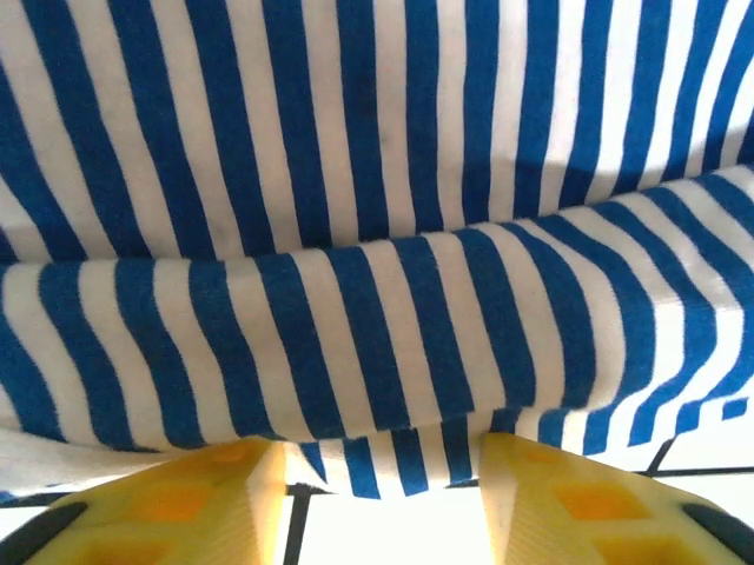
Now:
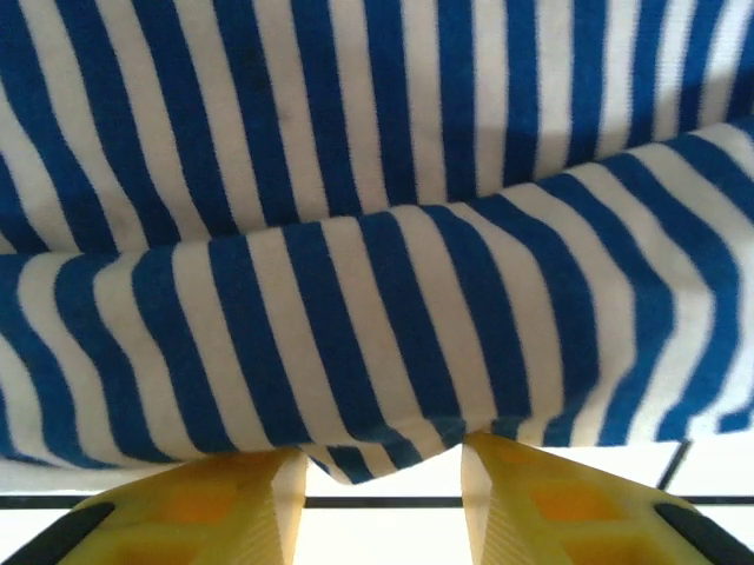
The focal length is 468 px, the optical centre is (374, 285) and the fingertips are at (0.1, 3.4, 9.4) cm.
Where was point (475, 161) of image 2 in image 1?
[540, 186]
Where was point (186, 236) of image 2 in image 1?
[281, 245]
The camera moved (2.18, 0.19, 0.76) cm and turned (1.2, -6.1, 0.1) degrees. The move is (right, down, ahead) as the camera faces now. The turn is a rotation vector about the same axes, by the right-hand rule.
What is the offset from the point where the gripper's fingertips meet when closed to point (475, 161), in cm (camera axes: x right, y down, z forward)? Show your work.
In image 1: (540, 186)
Lens distortion: small
Without the rotation = (540, 186) rotated by (-1.2, 6.1, -0.1) degrees = (597, 192)
Disparity in x = 597 − 475 = 122 px
Pixels from centre = 597 − 374 = 223 px
Depth = (focal length × move right − pixels from centre × move ahead) ÷ disparity = (468 × 2.18 − 223 × 0.76) ÷ 122 = (1020.24 − 169.48) ÷ 122 = 850.76 ÷ 122 = 7.0 cm
Right of the camera = (x − centre x) × depth ÷ focal length = (475 − 374) × 7.0 ÷ 468 = 1.5 cm
Down from the camera = (y − centre y) × depth ÷ focal length = (161 − 285) × 7.0 ÷ 468 = -1.9 cm
Offset = (right, down, depth) − fingertips = (1.5, -1.9, 7.0) − (0.1, 3.4, 9.4) = (1.4, -5.3, -2.4) cm
Would closing now pinch that exact spot? no
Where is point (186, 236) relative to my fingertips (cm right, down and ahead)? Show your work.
In image 1: (281, 245)
Lens distortion: small
Without the rotation = (281, 245) rotated by (-1.2, 6.1, -0.1) degrees = (332, 256)
Disparity in x = 332 − 186 = 146 px
Pixels from centre = 332 − 374 = -42 px
Depth = (focal length × move right − pixels from centre × move ahead) ÷ disparity = (468 × 2.18 − (-42) × 0.76) ÷ 146 = (1020.24 − (-31.92)) ÷ 146 = 1052.16 ÷ 146 = 7.2 cm
Right of the camera = (x − centre x) × depth ÷ focal length = (186 − 374) × 7.2 ÷ 468 = -2.9 cm
Down from the camera = (y − centre y) × depth ÷ focal length = (236 − 285) × 7.2 ÷ 468 = -0.8 cm
Offset = (right, down, depth) − fingertips = (-2.9, -0.8, 7.2) − (0.1, 3.4, 9.4) = (-3.0, -4.2, -2.2) cm
Would closing now pinch that exact spot? no
